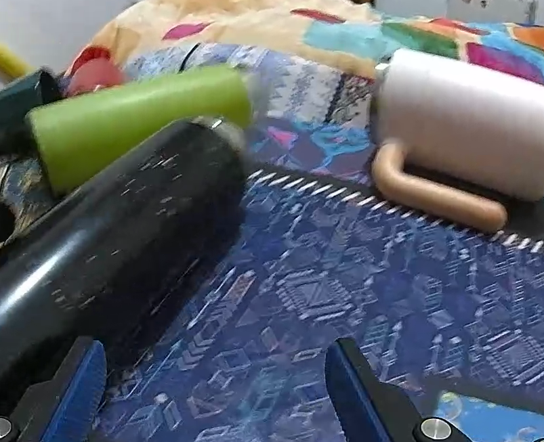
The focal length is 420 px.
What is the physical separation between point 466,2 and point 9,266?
1.799 meters

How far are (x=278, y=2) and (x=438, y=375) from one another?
0.900 meters

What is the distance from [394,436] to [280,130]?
1.006ft

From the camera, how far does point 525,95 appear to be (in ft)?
0.762

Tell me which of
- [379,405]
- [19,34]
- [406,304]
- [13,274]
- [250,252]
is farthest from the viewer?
[19,34]

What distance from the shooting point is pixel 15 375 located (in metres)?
0.109

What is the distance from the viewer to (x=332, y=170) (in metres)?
0.301

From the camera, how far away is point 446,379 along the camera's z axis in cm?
16.2

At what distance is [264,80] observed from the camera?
0.551 meters

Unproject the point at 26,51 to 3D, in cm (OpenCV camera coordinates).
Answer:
(-87.7, -64.6, 126.4)

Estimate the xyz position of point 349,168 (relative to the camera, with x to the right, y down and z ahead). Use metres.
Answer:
(0.057, -0.039, 0.302)

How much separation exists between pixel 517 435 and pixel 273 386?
110 millimetres

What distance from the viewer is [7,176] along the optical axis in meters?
0.301

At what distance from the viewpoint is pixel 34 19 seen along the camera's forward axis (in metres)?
1.246

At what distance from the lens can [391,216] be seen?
0.256 m

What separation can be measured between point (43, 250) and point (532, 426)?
0.211 meters

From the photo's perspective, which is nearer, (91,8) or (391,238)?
(391,238)

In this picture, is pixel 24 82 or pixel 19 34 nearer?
pixel 24 82

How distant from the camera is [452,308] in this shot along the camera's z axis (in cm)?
19.5

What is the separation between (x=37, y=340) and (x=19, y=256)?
0.033 m

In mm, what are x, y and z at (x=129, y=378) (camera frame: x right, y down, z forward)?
(-58, 65, 158)

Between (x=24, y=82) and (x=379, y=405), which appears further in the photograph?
(x=24, y=82)

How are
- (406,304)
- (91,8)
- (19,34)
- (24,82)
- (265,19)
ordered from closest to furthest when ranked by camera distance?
(406,304) < (24,82) < (265,19) < (19,34) < (91,8)
